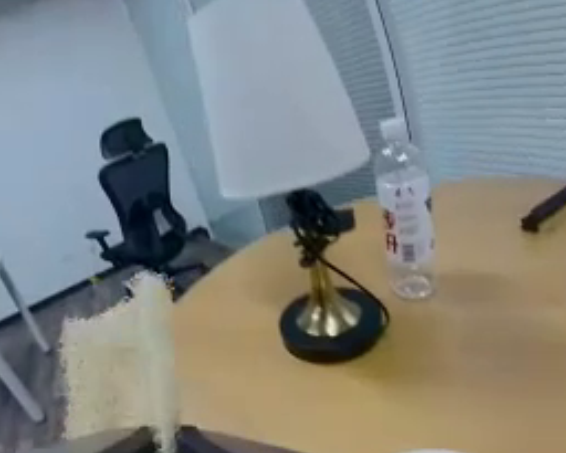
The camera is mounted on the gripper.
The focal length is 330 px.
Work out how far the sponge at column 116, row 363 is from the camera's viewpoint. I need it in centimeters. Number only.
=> 10.3
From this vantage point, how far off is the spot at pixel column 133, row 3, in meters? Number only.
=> 2.432
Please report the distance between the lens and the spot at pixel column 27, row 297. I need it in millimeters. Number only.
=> 2656
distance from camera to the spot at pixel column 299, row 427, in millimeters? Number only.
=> 306
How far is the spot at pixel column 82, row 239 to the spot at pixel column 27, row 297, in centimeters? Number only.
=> 86.6
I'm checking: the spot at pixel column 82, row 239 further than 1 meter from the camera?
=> Yep
